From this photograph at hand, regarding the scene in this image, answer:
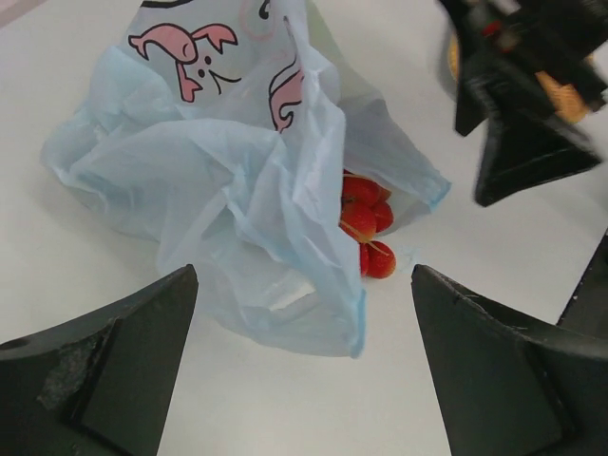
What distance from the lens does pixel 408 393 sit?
0.361m

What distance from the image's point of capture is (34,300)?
0.342m

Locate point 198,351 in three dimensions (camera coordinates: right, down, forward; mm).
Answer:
(-98, 116, 347)

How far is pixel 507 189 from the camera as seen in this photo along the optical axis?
0.802ft

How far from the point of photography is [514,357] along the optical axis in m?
0.077

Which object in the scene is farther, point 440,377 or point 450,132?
point 450,132

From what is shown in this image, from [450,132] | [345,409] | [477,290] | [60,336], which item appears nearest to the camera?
[60,336]

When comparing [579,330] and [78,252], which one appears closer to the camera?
[78,252]

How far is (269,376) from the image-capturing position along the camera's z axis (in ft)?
1.143

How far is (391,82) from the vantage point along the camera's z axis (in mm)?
471

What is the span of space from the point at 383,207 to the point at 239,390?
0.224m

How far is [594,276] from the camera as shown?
1.401ft

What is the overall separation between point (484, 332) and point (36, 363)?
94 mm

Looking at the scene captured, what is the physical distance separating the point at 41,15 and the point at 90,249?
29.6 cm

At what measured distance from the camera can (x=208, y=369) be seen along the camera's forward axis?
34.3 cm

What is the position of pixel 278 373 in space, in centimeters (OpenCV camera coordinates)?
(-2.3, 13.9, 35.0)

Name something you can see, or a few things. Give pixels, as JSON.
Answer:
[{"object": "bag", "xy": [237, 171]}]

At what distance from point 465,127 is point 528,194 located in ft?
0.663
